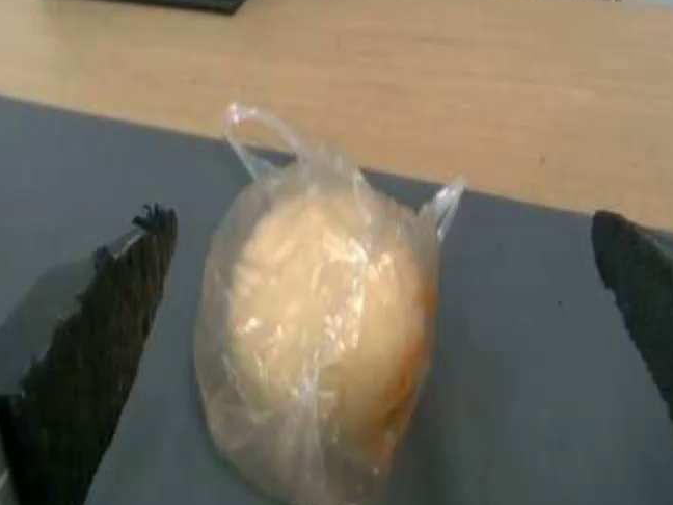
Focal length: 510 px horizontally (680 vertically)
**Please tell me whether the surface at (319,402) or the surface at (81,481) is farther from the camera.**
the surface at (319,402)

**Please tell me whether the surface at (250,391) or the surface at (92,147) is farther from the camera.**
the surface at (92,147)

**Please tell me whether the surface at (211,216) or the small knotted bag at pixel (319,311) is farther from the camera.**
the surface at (211,216)

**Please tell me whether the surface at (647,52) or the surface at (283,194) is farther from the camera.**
the surface at (647,52)

